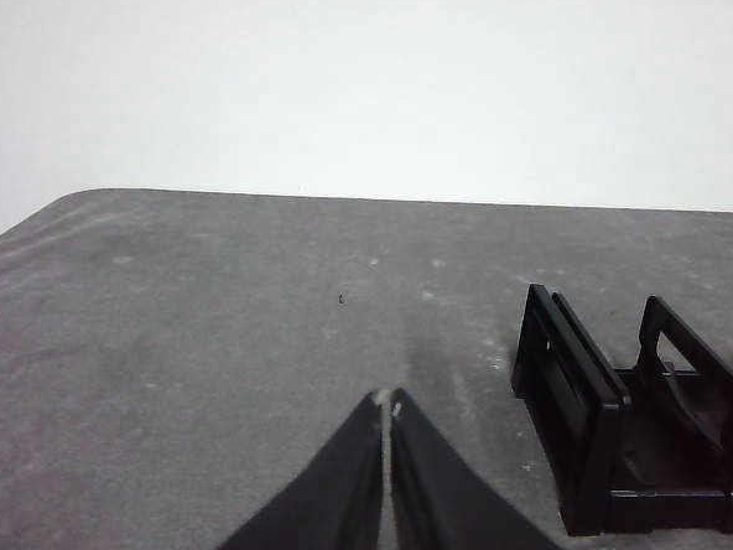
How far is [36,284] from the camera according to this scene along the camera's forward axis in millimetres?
498

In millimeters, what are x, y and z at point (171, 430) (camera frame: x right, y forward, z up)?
(-114, 334, -91)

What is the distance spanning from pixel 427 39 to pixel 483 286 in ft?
1.079

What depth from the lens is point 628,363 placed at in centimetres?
41.1

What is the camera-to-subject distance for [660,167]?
72.5 centimetres

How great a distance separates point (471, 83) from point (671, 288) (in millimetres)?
336

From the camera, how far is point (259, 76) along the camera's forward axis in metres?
0.693

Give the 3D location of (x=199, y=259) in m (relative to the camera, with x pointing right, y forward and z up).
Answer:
(-0.162, 0.555, 0.015)

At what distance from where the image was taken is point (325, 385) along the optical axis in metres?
0.375

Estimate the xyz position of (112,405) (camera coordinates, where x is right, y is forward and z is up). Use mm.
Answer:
(-156, 353, -80)

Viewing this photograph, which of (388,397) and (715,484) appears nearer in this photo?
(715,484)

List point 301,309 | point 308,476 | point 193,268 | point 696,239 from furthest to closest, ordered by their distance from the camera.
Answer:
point 696,239
point 193,268
point 301,309
point 308,476

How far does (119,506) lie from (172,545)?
0.132 feet

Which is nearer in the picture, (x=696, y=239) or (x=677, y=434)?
(x=677, y=434)

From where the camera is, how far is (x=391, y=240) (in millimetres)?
616

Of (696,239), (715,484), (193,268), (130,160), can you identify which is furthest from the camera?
(130,160)

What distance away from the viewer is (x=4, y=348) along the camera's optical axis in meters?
0.406

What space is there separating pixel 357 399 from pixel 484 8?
506mm

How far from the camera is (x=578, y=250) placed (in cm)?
60.7

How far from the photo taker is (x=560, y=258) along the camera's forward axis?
0.587 meters

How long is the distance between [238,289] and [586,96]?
48.9 centimetres

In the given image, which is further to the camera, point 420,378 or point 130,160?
point 130,160

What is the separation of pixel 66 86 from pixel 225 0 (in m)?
0.227
